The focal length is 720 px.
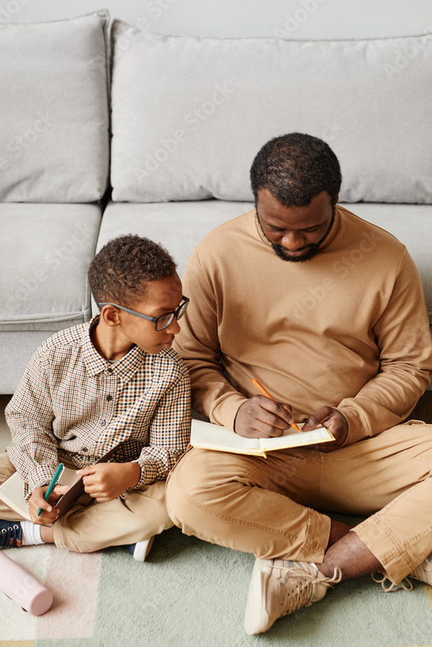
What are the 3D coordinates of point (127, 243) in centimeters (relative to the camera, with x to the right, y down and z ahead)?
(-17, -16, 141)

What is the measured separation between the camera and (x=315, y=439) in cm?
131

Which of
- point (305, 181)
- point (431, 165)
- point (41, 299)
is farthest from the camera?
point (431, 165)

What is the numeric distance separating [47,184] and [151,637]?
135cm

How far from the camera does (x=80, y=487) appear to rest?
143 cm

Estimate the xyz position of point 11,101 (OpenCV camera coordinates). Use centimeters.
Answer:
(-60, -65, 210)

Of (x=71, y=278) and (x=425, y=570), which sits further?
(x=71, y=278)

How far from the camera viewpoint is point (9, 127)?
6.91ft

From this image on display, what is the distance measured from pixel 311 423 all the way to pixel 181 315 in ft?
1.12

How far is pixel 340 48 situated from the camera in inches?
83.9

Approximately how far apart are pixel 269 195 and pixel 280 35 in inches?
48.7

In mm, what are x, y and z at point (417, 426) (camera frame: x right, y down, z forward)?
(431, 221, 1524)

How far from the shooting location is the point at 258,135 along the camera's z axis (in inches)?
81.8

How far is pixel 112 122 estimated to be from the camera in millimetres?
2215

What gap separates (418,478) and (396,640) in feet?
1.03

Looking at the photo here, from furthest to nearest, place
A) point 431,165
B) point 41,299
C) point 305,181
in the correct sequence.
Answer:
point 431,165 > point 41,299 > point 305,181

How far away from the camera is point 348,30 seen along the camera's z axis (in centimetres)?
239

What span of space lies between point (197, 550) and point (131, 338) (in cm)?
48

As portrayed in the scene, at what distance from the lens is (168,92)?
2111 mm

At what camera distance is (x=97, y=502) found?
5.03 ft

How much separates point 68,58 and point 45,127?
0.22 meters

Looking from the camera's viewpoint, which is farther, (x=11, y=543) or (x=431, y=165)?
(x=431, y=165)

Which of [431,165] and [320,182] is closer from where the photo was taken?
[320,182]
